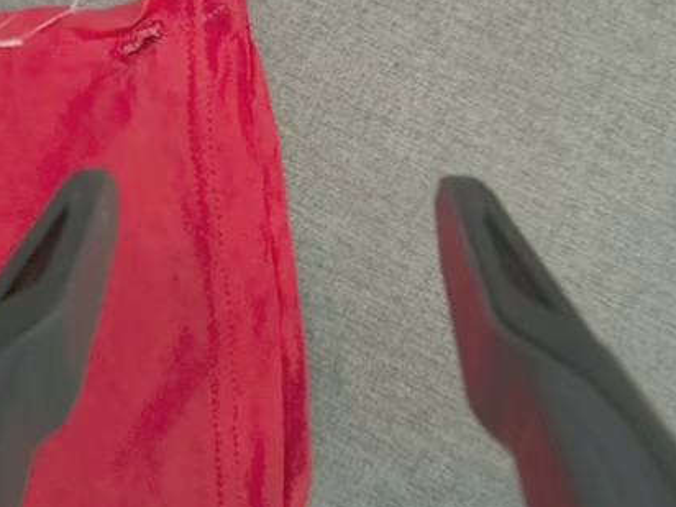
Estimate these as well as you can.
1. Could you estimate how far the spot at pixel column 210, row 291 is from the camera?
21.3 cm
2. Quick one: depth of the spot at pixel column 389, row 158?
22.3 cm
3. Estimate the camera's range to the spot at pixel column 281, row 174.
21.7 cm
